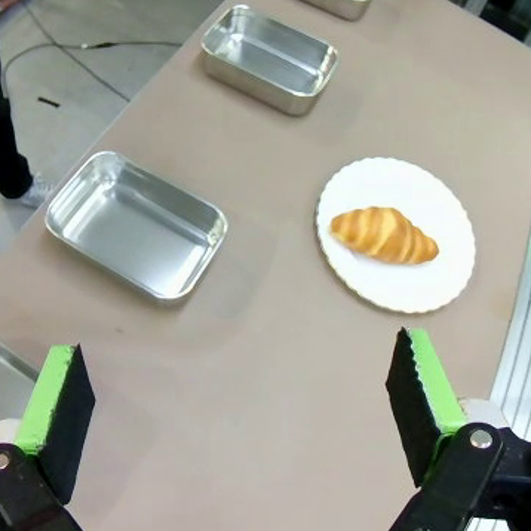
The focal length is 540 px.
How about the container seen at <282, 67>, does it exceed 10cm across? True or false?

True

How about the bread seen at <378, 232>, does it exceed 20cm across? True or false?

False

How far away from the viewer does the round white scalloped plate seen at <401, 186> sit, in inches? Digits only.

27.5

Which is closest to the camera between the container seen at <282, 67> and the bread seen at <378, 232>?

bread

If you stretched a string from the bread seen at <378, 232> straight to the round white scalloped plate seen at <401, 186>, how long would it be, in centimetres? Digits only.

11.2

